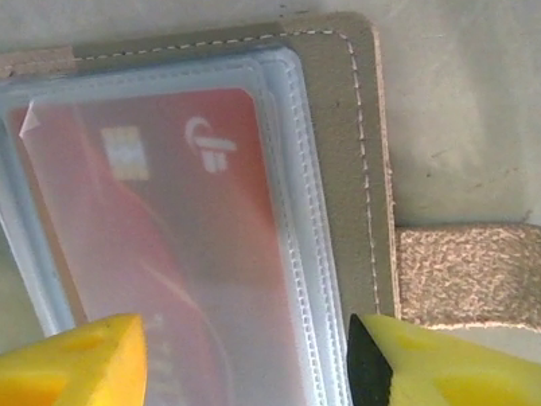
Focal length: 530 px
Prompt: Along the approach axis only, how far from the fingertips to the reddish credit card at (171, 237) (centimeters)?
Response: Estimated 2.0 centimeters.

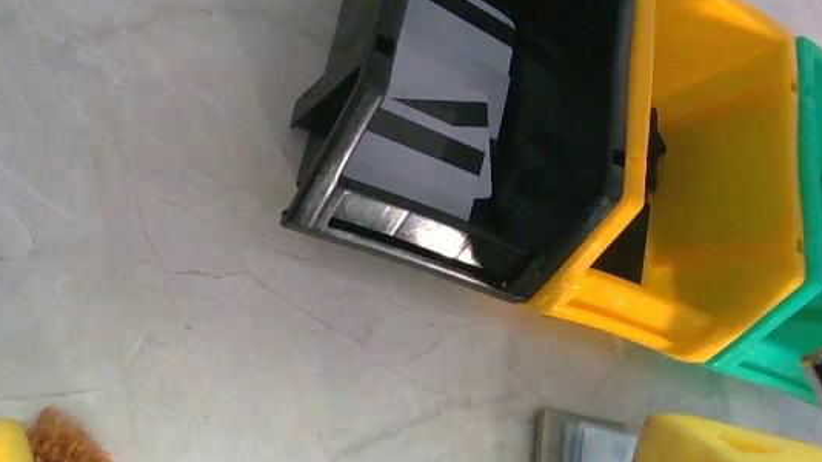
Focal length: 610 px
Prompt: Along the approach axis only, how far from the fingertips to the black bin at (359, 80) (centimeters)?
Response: Estimated 13.5 centimeters.

